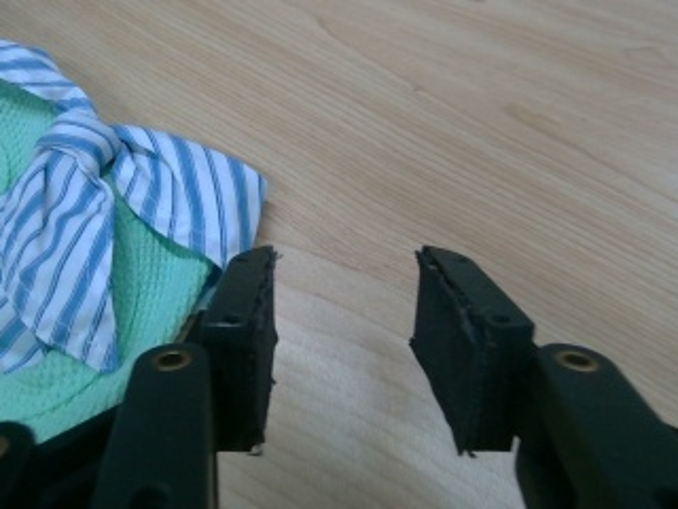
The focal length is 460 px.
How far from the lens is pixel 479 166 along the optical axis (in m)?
0.173

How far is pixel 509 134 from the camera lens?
17.9 centimetres

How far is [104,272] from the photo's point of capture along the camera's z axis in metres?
0.131

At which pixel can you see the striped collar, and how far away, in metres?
(70,200), 0.137 metres

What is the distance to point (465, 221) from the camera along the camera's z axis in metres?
0.163

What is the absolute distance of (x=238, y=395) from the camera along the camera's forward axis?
75 millimetres

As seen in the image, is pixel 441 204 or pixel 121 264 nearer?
pixel 121 264

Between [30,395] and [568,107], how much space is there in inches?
8.39

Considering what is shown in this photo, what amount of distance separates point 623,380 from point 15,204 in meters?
0.159

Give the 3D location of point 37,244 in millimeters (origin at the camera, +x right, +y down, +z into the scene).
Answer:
(-90, -3, 130)

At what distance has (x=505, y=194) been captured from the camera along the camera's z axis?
0.168 metres

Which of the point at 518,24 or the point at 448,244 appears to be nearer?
the point at 448,244

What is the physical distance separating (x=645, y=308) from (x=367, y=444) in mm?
98

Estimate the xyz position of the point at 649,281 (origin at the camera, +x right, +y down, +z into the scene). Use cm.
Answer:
(10.0, 0.9, 15.5)

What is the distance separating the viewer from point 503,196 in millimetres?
167

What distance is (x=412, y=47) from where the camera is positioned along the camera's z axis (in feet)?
0.649

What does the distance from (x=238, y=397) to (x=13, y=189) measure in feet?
0.378

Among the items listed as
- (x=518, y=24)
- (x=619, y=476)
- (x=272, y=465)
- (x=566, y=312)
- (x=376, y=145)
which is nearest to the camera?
(x=619, y=476)
